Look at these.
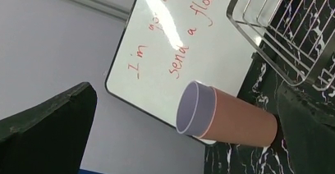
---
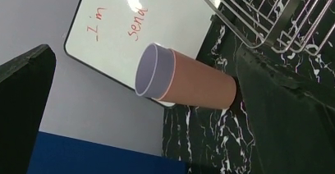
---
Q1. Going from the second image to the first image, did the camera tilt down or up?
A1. Up.

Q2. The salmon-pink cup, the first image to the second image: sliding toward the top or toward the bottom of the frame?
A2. Toward the top.

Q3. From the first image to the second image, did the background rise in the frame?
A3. Yes.

